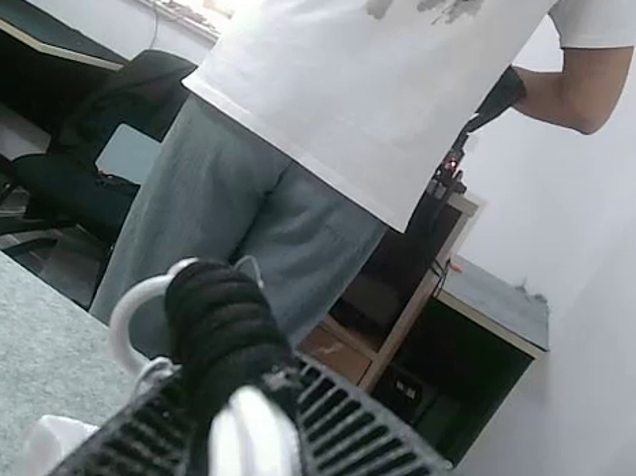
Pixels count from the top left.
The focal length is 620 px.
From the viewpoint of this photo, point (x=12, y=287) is 0.59m away.
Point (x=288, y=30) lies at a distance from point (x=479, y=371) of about 0.95m.
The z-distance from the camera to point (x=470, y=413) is 1.42m.
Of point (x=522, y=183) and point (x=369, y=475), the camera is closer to point (x=369, y=475).
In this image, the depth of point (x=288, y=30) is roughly 0.72m.
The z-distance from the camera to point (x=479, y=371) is 1.39m.
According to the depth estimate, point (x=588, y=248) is 1.76m from the camera.
